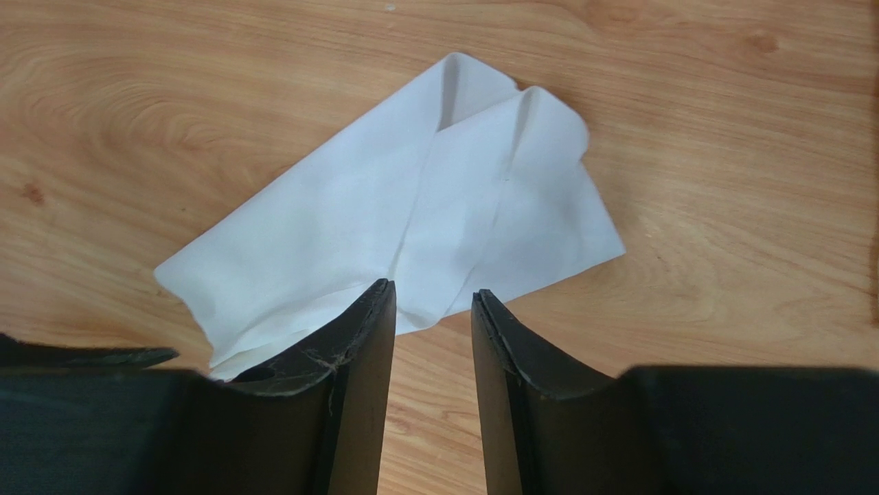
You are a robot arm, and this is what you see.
1. depth from camera for the white cloth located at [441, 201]
(Unit: meters) A rough figure will do. Just the number.
0.19
2. Gripper pointing at the white cloth with under 0.019 meters of offset from its axis? Answer yes or no.
Yes
